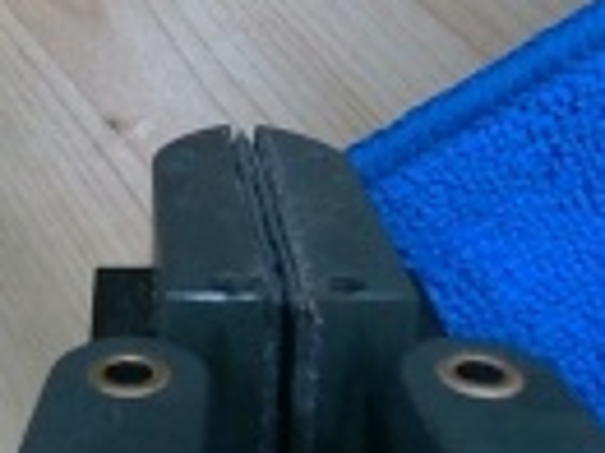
viewer distance to the spot at (43, 39)	7.7 inches
viewer distance to the spot at (334, 238)	3.5 inches
viewer distance to the spot at (66, 196)	7.0 inches
viewer distance to the spot at (464, 450)	2.6 inches
